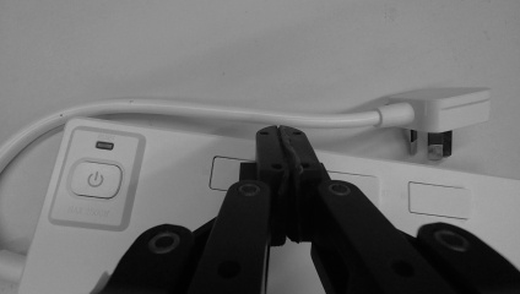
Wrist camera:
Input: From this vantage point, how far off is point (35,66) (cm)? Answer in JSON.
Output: {"result_cm": 13.7}
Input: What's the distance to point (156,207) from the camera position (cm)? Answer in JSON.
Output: {"result_cm": 10.6}
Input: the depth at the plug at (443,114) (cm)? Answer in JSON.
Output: {"result_cm": 12.0}
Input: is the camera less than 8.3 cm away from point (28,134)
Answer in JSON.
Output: {"result": false}
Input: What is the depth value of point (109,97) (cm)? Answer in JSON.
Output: {"result_cm": 13.8}
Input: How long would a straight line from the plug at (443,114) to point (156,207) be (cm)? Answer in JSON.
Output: {"result_cm": 13.1}
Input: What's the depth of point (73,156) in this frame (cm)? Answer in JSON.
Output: {"result_cm": 10.5}
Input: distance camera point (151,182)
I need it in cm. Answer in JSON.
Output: {"result_cm": 10.7}
